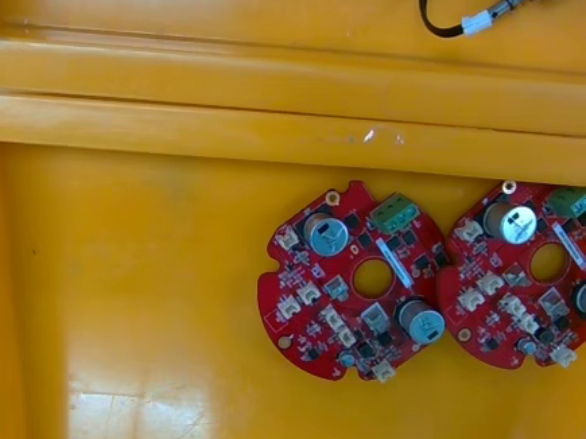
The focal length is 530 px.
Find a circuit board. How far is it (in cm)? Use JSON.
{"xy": [313, 310], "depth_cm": 24.3}
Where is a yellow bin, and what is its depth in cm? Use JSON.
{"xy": [127, 94], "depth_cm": 16.1}
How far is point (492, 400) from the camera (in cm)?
27.4
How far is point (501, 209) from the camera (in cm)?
21.9
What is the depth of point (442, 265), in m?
0.243
